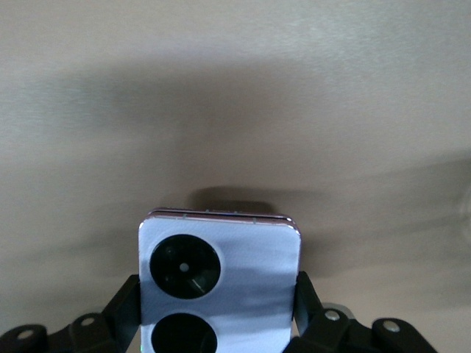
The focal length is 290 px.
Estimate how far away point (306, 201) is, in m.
0.16
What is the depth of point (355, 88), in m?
0.14
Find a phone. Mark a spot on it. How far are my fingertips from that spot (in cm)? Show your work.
Where the fingertips would meet: at (218, 281), depth ≈ 16.4 cm
Phone: at (218, 271), depth ≈ 13.1 cm
Forward = object depth - fingertip depth = 13.1 - 16.4 = -3.3 cm
Right of the fingertips ≈ 0.2 cm
Down from the fingertips ≈ -1.6 cm
Straight-line distance = sqrt(forward^2 + right^2 + down^2) = sqrt((-3.3)^2 + 0.2^2 + (-1.6)^2) = 3.7 cm
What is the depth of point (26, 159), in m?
0.15
